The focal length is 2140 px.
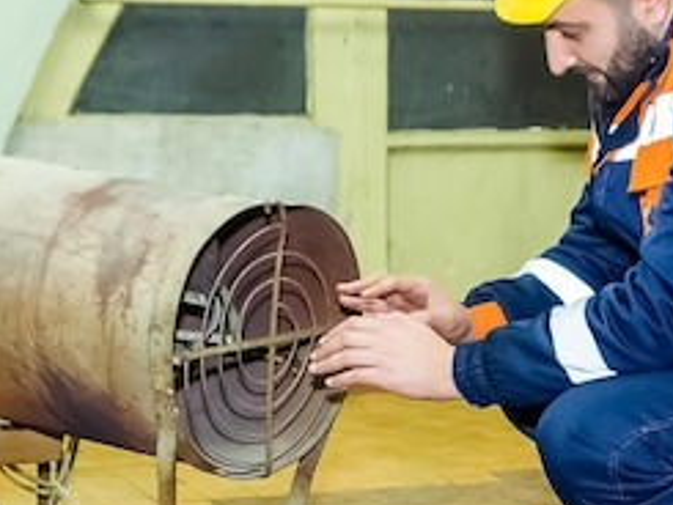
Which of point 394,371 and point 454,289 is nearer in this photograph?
point 394,371

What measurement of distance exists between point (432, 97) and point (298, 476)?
328cm

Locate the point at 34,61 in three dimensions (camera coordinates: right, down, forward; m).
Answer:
(-0.87, -0.55, 6.26)

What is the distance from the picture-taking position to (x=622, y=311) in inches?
122

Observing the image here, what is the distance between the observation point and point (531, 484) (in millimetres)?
5083

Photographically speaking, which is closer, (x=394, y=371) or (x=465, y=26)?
(x=394, y=371)

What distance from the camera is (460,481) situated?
5.12 metres

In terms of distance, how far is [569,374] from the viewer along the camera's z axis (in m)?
3.17

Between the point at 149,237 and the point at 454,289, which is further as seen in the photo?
the point at 454,289

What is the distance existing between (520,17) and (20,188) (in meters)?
0.91

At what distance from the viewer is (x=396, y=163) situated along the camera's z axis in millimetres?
6755

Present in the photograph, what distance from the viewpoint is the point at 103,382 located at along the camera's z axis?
332 cm

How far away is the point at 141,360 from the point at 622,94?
2.82 ft

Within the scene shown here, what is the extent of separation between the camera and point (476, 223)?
685 centimetres

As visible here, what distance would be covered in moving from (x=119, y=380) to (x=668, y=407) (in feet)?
2.75

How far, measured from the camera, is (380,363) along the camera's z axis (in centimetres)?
318

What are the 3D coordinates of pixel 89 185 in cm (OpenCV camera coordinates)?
(-41, -11, 356)

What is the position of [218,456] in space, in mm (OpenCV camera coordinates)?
(-188, 327, 3423)

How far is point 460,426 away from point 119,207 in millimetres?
2653

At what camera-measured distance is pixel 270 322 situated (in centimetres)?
348

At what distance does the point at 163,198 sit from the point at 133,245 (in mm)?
117
